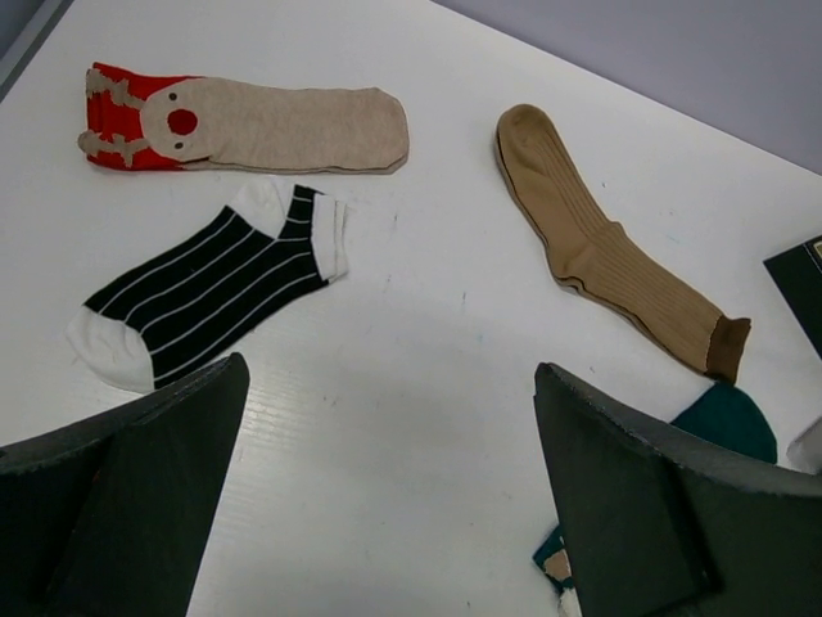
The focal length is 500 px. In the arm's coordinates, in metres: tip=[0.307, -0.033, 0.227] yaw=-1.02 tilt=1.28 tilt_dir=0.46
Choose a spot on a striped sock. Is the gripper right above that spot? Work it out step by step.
Striped sock: pixel (175, 311)
Spot straight below the gripper: (305, 451)
Error right in the image ≈ -0.095 m
Error up in the image ≈ 0.084 m
Image right, in the arm's axes = (cos(yaw), sin(yaw)) = (cos(-1.02), sin(-1.02)) = (0.523, -0.852)
Image up, in the arm's axes = (-sin(yaw), cos(yaw)) = (0.852, 0.523)
Move = error right · image right + error up · image up = -0.095 · (0.523, -0.852) + 0.084 · (0.852, 0.523) = (0.022, 0.125) m
New position = tip + move = (0.307, -0.033) + (0.022, 0.125) = (0.329, 0.092) m
Distance to move = √(0.022² + 0.125²) = 0.127 m
Lined up (within 0.02 m)? 0.127 ≥ 0.02, so no
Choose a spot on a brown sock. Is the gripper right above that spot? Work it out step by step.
Brown sock: pixel (595, 260)
Spot straight below the gripper: (305, 451)
Error right in the image ≈ 0.239 m
Error up in the image ≈ 0.176 m
Image right, in the arm's axes = (cos(yaw), sin(yaw)) = (cos(-1.02), sin(-1.02)) = (0.523, -0.852)
Image up, in the arm's axes = (-sin(yaw), cos(yaw)) = (0.852, 0.523)
Move = error right · image right + error up · image up = 0.239 · (0.523, -0.852) + 0.176 · (0.852, 0.523) = (0.275, -0.112) m
New position = tip + move = (0.307, -0.033) + (0.275, -0.112) = (0.582, -0.145) m
Distance to move = √(0.275² + (-0.112)²) = 0.297 m
Lined up (within 0.02 m)? 0.297 ≥ 0.02, so no
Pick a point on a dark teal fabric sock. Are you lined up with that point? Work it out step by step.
Dark teal fabric sock: pixel (723, 417)
Spot straight below the gripper: (305, 451)
Error right in the image ≈ 0.359 m
Error up in the image ≈ 0.044 m
Image right, in the arm's axes = (cos(yaw), sin(yaw)) = (cos(-1.02), sin(-1.02)) = (0.523, -0.852)
Image up, in the arm's axes = (-sin(yaw), cos(yaw)) = (0.852, 0.523)
Move = error right · image right + error up · image up = 0.359 · (0.523, -0.852) + 0.044 · (0.852, 0.523) = (0.225, -0.283) m
New position = tip + move = (0.307, -0.033) + (0.225, -0.283) = (0.532, -0.316) m
Distance to move = √(0.225² + (-0.283)²) = 0.362 m
Lined up (within 0.02 m)? 0.362 ≥ 0.02, so no
